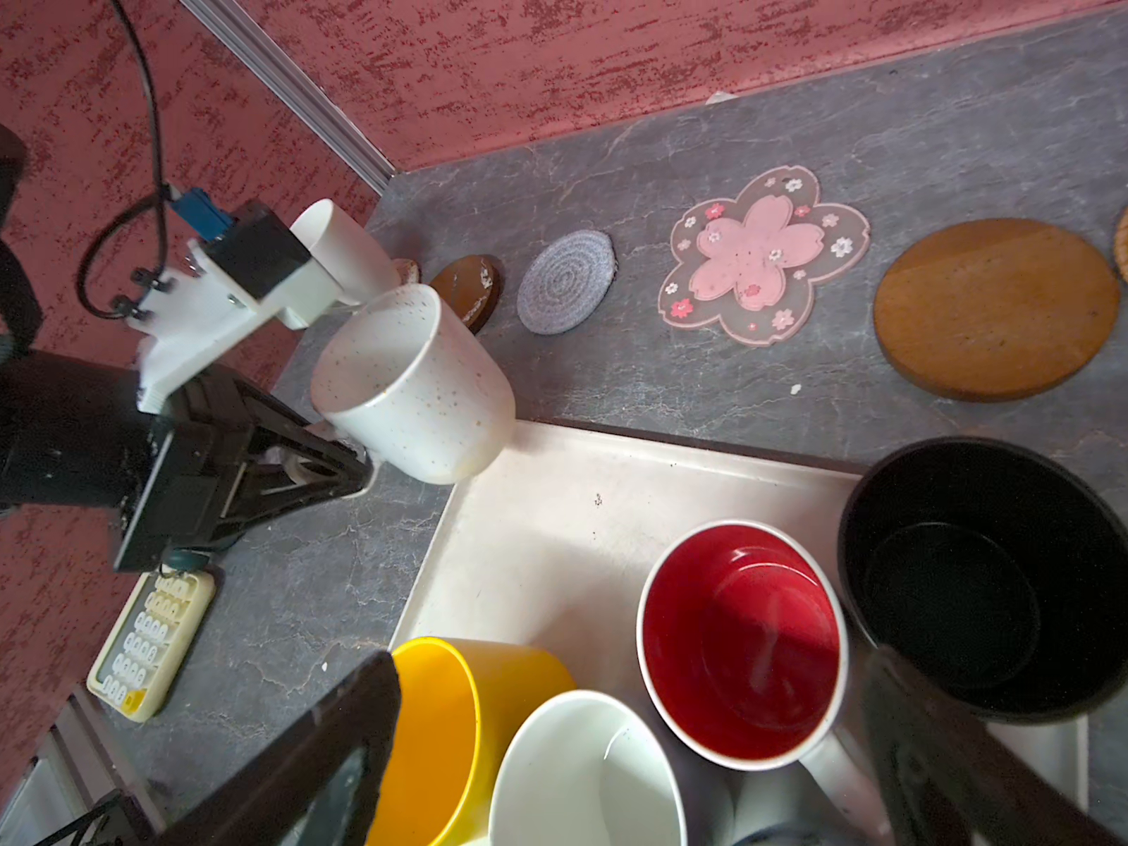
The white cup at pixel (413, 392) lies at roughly 26.0 centimetres from the camera.
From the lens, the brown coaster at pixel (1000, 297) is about 26.3 centimetres away.
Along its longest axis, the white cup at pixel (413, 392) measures 12.4 centimetres.
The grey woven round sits 44.0 centimetres from the camera.
